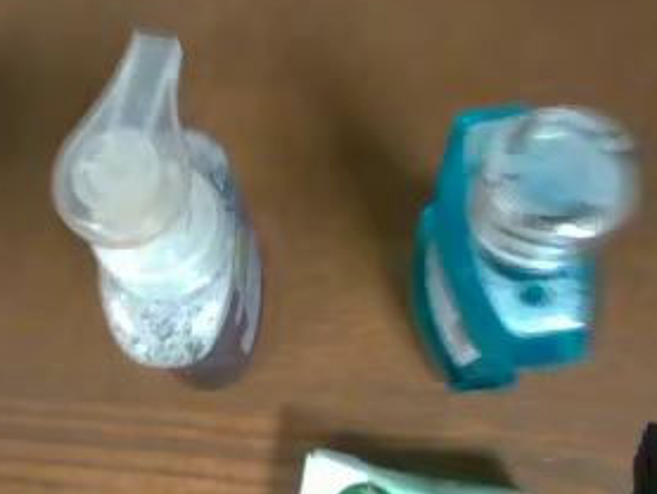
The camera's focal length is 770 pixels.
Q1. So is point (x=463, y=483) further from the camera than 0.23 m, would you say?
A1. yes

